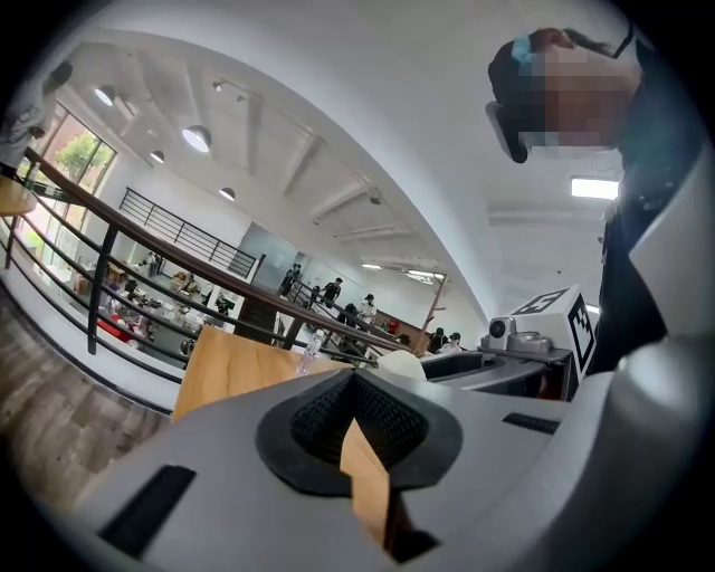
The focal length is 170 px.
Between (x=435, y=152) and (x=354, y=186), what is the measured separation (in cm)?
256.4

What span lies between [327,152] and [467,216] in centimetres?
300.5

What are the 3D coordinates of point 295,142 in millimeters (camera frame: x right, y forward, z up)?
(-1300, 2945, 3150)

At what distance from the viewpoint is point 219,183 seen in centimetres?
430.9

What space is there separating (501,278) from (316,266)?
6046 mm

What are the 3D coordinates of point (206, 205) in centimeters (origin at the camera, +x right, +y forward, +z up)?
(-532.2, 454.3, 288.4)

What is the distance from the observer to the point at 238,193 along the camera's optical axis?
4.703 meters

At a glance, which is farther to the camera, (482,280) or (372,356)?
(482,280)

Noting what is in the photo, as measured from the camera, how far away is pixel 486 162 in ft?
5.189

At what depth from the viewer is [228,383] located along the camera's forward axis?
1.383 ft

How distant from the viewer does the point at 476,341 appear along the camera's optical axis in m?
4.015

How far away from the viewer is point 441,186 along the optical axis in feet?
5.258

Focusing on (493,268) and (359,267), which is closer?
(493,268)

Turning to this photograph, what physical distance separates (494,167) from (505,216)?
786 millimetres

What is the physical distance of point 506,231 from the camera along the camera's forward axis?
2288 mm

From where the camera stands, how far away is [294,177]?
169.25 inches

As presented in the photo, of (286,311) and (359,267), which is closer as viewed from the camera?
(286,311)

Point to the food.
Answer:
(401, 361)
